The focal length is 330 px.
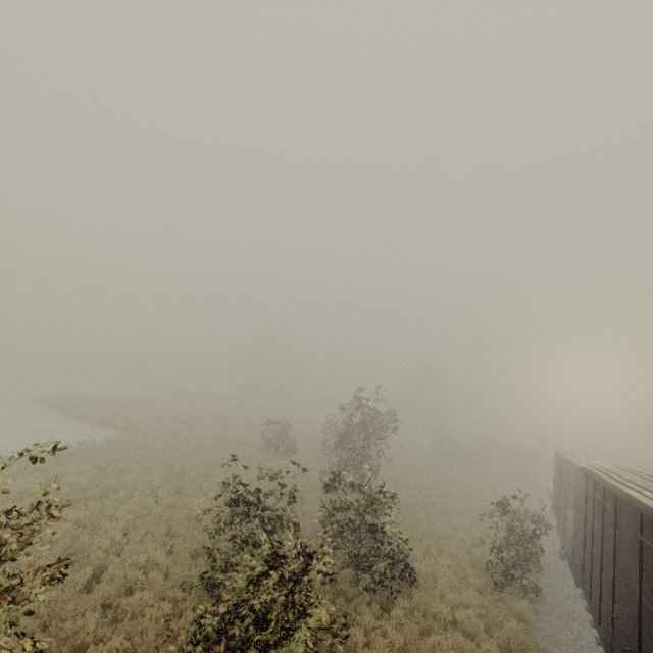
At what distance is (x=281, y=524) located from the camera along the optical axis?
31.2 ft

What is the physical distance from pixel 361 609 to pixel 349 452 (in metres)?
9.44

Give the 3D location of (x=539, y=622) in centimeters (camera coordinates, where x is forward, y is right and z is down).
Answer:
(1038, 677, 943)

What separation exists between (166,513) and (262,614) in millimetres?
8965

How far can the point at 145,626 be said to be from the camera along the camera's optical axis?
7.48m

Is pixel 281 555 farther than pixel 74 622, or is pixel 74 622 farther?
pixel 74 622

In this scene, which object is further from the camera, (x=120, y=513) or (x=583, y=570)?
(x=120, y=513)

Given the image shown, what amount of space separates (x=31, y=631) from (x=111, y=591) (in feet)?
5.21

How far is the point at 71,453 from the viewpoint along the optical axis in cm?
1805

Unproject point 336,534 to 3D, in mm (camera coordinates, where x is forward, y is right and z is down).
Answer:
(10680, 317, 6792)

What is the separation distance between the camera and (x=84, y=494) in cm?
1295

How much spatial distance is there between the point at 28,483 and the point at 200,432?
54.0 ft

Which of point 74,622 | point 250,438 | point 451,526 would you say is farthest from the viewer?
point 250,438

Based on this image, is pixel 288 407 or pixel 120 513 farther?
pixel 288 407

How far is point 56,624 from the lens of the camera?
7410 mm

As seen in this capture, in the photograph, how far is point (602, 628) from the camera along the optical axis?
305 inches

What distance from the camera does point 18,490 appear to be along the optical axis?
12320mm

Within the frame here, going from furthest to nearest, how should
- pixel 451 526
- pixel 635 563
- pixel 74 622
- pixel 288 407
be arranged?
pixel 288 407
pixel 451 526
pixel 74 622
pixel 635 563

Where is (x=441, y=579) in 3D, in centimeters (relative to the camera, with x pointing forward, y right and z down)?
(1232, 433, 953)

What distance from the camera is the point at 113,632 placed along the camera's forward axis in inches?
292

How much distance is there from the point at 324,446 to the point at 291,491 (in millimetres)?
21030

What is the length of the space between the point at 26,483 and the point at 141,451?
283 inches
